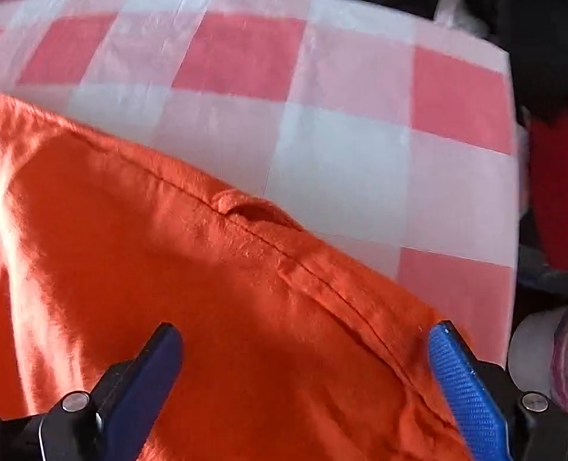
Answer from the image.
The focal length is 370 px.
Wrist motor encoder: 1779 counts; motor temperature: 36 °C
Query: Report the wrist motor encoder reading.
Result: The wrist motor encoder reads 1779 counts.
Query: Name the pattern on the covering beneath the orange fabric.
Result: Red and white checks
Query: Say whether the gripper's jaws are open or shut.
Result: Open
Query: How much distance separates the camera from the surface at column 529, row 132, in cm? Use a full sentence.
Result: The camera sees the surface at column 529, row 132 at a depth of 24.1 cm.
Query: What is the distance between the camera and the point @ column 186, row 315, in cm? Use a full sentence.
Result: The point @ column 186, row 315 appears at a camera distance of 11.1 cm.
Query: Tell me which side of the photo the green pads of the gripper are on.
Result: The gripper's pads are blue, not green, and there is one on the left and one on the right.
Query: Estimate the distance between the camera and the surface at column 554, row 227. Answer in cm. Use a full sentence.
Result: Measured from the camera, the surface at column 554, row 227 is 27.6 cm away.
